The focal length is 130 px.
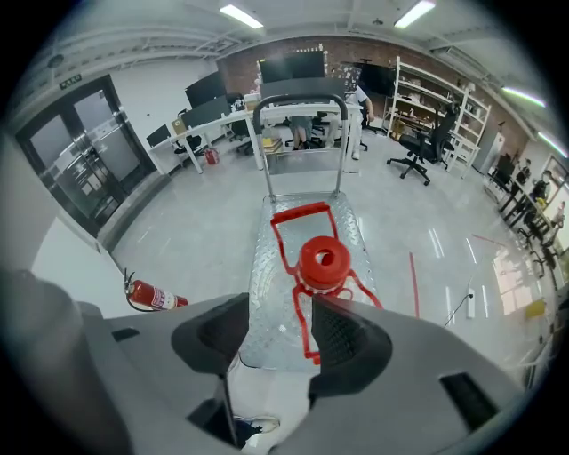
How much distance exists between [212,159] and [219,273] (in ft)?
6.945

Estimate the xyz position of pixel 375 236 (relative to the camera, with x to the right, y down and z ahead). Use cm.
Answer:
(70.1, 4.8, 89.5)

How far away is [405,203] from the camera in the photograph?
1.051 m

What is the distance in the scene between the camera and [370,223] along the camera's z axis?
97.2cm

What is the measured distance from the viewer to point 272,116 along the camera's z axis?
115.9 centimetres

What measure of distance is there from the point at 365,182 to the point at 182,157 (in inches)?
143.23

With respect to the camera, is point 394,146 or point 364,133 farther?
point 364,133

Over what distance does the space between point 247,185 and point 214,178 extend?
683mm

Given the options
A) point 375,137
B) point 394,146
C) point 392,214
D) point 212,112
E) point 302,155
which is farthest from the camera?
point 375,137

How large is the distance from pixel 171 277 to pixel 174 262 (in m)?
0.141

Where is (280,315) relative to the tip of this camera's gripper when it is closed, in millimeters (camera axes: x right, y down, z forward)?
(-2, 316, 423)

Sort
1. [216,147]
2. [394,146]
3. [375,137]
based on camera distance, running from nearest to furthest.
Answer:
[394,146] → [375,137] → [216,147]

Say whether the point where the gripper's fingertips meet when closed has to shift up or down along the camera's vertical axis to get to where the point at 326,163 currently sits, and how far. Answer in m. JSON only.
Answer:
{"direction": "up", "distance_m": 0.464}

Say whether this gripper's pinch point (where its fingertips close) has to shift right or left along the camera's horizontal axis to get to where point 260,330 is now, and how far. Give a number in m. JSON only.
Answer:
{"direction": "left", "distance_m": 0.089}

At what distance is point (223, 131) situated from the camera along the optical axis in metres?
3.501

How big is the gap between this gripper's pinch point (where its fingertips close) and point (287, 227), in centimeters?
71.3

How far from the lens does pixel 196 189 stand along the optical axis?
5.459ft

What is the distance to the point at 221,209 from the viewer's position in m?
1.303

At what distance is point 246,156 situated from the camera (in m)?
2.085

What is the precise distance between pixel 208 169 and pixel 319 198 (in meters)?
2.080

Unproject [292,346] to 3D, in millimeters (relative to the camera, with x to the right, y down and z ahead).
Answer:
(42, 470, 445)

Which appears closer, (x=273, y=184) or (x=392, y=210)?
(x=392, y=210)

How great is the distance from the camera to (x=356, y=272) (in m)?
0.596

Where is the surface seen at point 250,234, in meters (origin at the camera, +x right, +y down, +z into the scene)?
(-0.259, 0.030, 1.060)

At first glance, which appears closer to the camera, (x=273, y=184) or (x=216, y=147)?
(x=273, y=184)

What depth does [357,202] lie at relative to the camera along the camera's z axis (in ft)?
3.704

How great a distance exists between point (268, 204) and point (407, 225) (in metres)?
1.188
